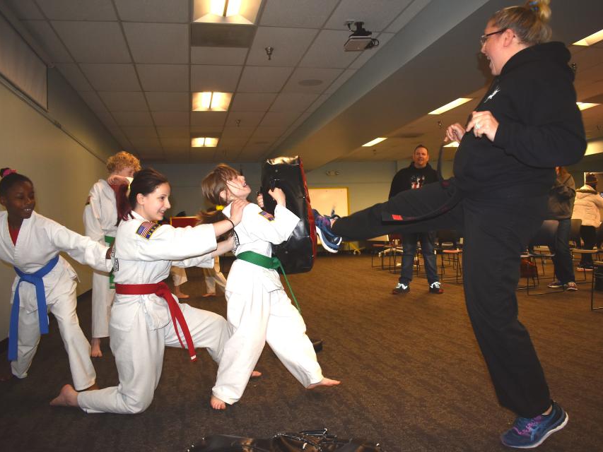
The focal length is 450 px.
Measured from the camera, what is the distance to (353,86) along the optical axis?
254 inches

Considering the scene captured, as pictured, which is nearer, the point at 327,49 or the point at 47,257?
the point at 47,257

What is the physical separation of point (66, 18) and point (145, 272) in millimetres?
3450

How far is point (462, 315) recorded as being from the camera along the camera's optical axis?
4261 millimetres

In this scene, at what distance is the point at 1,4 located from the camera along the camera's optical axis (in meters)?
4.00

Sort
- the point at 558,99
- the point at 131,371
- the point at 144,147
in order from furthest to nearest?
the point at 144,147, the point at 131,371, the point at 558,99

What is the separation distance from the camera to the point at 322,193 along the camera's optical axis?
15087 millimetres

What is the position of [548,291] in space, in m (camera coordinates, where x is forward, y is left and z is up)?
(5.57, -3.12, -0.83)

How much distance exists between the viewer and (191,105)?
7.70 meters

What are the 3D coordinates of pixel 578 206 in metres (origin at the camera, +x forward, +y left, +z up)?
(7.16, -4.52, 0.32)

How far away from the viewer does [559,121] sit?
4.73 ft

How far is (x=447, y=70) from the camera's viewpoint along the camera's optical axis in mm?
5000

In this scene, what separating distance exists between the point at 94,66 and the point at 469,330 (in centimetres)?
533

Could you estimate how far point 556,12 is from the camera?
139 inches

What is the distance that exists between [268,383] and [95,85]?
555cm

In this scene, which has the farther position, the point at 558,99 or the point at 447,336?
the point at 447,336

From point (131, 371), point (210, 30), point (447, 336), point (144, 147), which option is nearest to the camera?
point (131, 371)

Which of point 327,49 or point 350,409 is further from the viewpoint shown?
point 327,49

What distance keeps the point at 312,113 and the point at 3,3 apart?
17.6 ft

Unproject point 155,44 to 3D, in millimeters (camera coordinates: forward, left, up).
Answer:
(5062, 1630, 2033)

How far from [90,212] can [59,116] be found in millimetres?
3144

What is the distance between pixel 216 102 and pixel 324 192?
7779mm

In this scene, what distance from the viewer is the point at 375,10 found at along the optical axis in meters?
4.41
